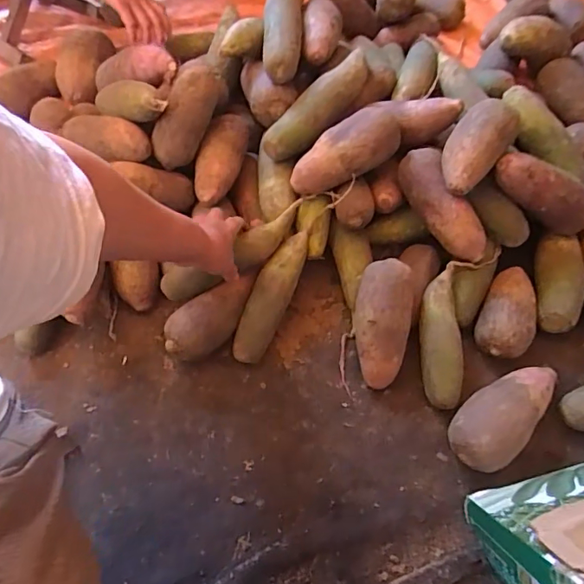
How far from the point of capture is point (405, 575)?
0.547 m

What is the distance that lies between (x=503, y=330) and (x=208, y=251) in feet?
1.236

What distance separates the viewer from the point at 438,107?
0.653 m

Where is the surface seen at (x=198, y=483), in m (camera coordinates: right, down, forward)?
(-0.116, 0.237, 0.610)

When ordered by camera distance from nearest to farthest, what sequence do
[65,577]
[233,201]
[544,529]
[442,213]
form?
[65,577]
[544,529]
[442,213]
[233,201]

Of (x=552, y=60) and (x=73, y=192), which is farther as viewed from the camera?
(x=552, y=60)

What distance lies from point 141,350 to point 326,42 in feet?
1.686

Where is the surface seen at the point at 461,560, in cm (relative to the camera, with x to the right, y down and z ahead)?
(18.9, 29.9, 55.0)

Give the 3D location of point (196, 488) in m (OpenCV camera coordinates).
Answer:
(-0.117, 0.242, 0.608)

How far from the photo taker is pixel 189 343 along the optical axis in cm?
62.2

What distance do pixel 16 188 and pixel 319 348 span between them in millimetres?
505

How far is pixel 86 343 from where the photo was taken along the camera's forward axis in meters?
0.693

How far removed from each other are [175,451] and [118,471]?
7.3cm

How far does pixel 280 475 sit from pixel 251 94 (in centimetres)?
53.2

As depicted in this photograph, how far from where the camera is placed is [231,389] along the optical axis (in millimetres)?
663

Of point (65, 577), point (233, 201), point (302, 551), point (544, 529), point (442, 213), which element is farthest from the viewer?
point (233, 201)

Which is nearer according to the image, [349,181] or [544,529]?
[544,529]

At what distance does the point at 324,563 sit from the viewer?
1.847ft

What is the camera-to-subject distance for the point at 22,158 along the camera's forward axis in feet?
0.719

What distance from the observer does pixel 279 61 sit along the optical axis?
659mm

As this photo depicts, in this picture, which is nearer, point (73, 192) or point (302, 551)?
point (73, 192)

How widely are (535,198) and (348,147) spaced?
25.0 cm

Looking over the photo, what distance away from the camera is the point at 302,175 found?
2.137 feet
